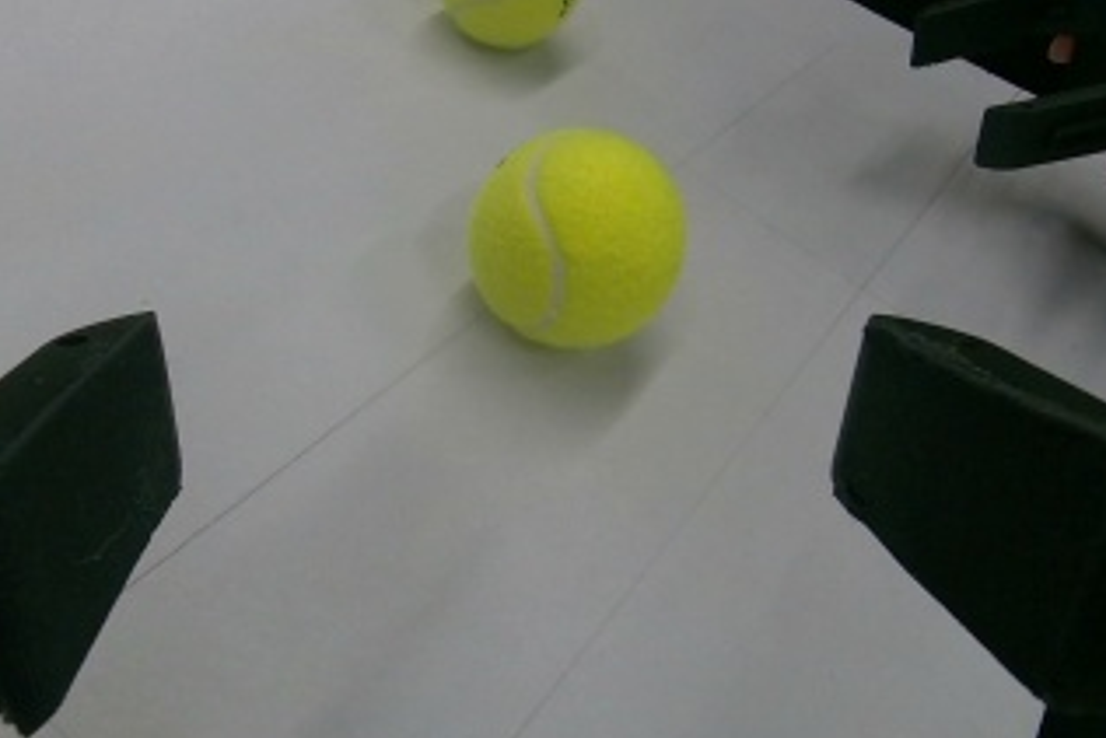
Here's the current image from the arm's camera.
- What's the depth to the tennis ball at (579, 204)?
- It's about 8.1 inches away.
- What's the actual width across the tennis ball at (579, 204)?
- It's about 2.4 inches across.
